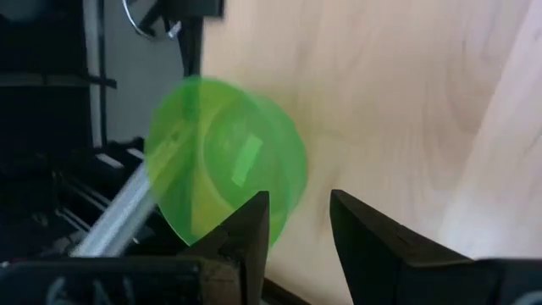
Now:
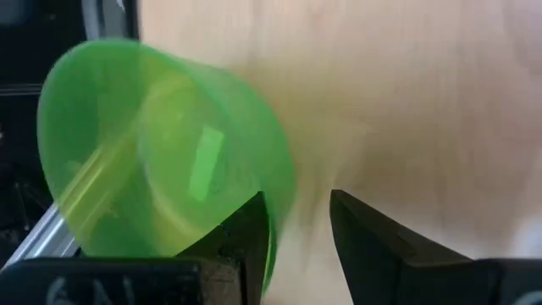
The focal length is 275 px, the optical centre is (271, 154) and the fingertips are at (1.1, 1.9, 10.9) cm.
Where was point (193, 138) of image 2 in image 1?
[240, 142]
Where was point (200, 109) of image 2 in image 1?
[248, 122]
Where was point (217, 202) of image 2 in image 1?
[251, 186]
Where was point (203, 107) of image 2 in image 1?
[253, 123]
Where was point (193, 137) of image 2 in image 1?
[240, 141]
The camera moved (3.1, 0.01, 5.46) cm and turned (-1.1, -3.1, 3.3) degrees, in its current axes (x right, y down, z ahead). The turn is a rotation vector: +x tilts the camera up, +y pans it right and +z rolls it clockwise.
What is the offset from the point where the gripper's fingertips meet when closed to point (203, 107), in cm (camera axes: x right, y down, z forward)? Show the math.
Same point in image 1: (253, 123)
Lens distortion: small
Without the rotation = (253, 123) rotated by (1.1, 3.1, -3.3) degrees = (266, 118)
Disparity in x = 266 - 203 = 63 px
Pixels from centre = 266 - 271 = -5 px
Depth = (focal length * move right - pixels from centre * move ahead) / disparity = (275 * 3.1 - (-5) * 5.46) / 63 = (852.5 - (-27.3)) / 63 = 879.8 / 63 = 14.0 cm
Right of the camera = (x - centre x) * depth / focal length = (203 - 271) * 14.0 / 275 = -3.5 cm
Down from the camera = (y - centre y) * depth / focal length = (107 - 154) * 14.0 / 275 = -2.4 cm
From the fingertips = (right, down, depth) - fingertips = (-3.5, -2.4, 14.0) - (1.1, 1.9, 10.9) = (-4.6, -4.3, 3.1) cm
Between the fingers? no
